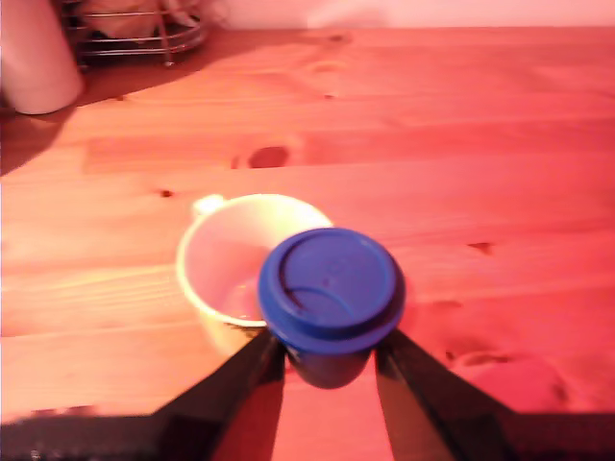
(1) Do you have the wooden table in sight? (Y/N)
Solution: Y
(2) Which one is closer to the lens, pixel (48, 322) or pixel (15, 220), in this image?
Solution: pixel (48, 322)
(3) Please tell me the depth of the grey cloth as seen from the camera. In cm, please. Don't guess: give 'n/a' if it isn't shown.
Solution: n/a
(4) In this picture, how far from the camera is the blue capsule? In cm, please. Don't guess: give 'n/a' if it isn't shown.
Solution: 9
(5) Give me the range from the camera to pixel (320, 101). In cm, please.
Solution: 43
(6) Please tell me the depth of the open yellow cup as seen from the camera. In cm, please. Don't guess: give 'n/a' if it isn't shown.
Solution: 27
